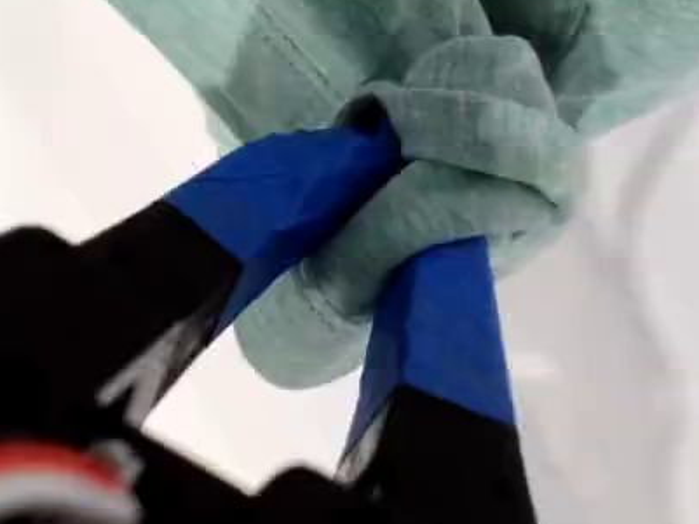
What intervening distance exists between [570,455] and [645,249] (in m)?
0.077

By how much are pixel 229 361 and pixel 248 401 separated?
0.057 ft

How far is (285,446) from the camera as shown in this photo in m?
0.314

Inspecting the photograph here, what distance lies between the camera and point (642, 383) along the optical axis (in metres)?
0.243

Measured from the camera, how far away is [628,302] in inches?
9.12

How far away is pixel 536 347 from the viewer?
0.251 meters

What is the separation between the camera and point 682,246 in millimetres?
217

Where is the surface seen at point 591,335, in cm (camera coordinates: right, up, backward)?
(6.9, -2.1, -24.1)

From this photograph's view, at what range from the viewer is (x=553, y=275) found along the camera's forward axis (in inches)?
9.29

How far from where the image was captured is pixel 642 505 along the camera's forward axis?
264 millimetres

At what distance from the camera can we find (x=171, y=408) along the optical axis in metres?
0.325

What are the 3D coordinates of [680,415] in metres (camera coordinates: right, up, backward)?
(0.095, -0.044, -0.243)

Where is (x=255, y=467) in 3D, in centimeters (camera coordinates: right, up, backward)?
(-3.4, -7.5, -32.4)

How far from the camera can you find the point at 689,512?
25.8 centimetres
